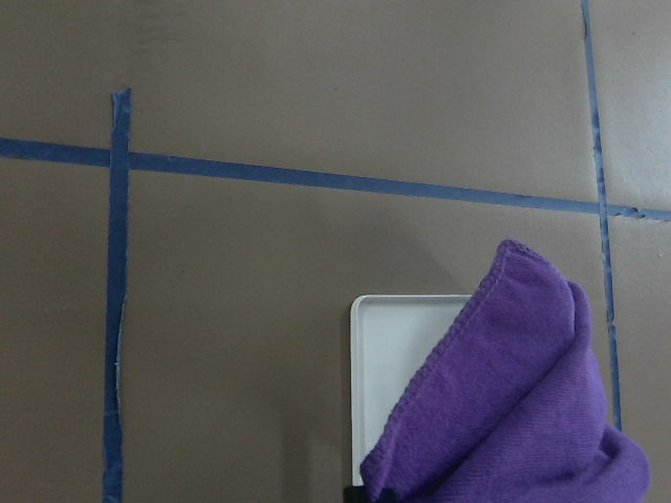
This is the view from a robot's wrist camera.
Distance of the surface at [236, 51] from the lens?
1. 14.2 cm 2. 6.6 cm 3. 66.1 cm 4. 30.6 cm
4

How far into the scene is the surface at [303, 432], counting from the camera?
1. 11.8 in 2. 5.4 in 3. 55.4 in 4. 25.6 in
1

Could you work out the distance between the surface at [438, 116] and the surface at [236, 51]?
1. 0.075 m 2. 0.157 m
2

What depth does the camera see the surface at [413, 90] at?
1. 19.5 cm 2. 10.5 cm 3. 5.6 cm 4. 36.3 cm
4

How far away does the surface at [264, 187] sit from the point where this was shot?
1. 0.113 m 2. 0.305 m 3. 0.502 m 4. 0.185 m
2

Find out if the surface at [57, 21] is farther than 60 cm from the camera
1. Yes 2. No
2

